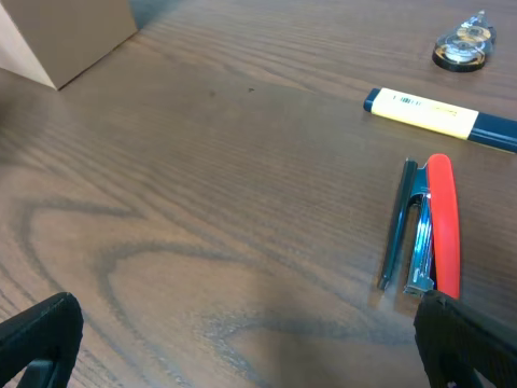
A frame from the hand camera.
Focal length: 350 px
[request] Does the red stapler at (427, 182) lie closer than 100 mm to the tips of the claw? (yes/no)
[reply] No.
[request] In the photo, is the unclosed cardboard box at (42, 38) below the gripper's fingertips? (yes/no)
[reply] No.
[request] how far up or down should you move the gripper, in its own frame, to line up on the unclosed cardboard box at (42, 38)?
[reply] Up by 68 mm.
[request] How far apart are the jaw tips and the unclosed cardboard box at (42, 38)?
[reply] 372 mm.
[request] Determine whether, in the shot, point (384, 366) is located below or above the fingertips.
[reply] Below.
